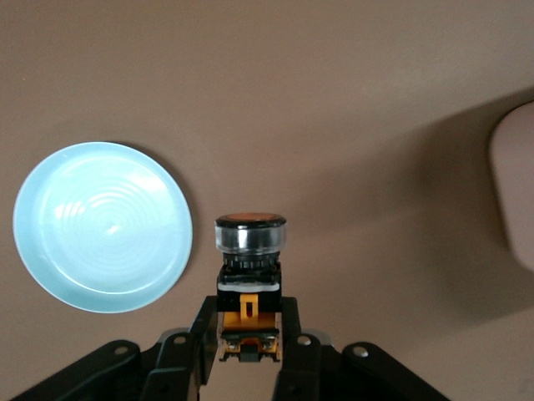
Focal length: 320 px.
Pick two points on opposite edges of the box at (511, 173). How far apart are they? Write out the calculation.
Actual size ~ 16.0 cm
Endpoints: (511, 111), (511, 249)
Size in pixels = 249 - 111 = 138 px
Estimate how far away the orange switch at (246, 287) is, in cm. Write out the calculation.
Actual size ~ 2.8 cm
Endpoints: (217, 287), (280, 287)
Size in pixels = 280 - 217 = 63 px
Depth = focal length * actual size / size in pixels = 320 * 2.8 / 63 = 14.2 cm
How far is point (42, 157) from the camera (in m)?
0.344
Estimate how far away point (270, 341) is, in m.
0.136
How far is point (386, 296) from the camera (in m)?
0.388
